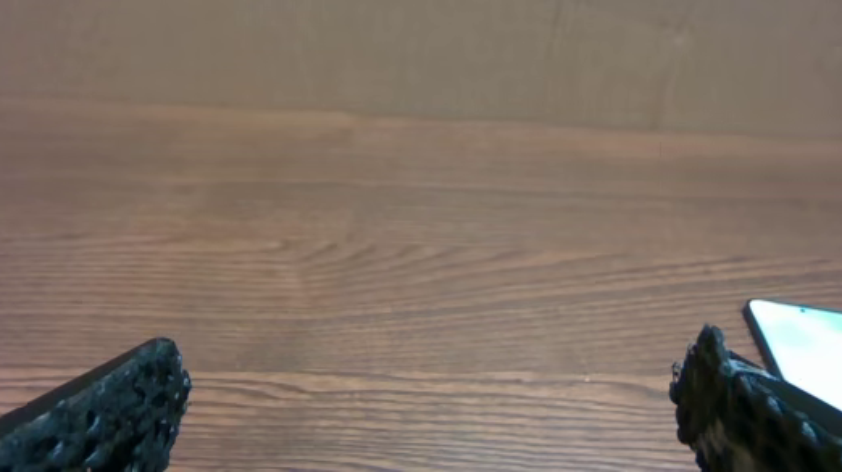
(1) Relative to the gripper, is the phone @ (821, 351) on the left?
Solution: no
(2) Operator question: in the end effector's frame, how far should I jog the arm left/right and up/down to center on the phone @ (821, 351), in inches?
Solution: right 9.4 in, down 6.6 in
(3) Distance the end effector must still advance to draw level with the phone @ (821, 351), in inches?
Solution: roughly 6.9 in
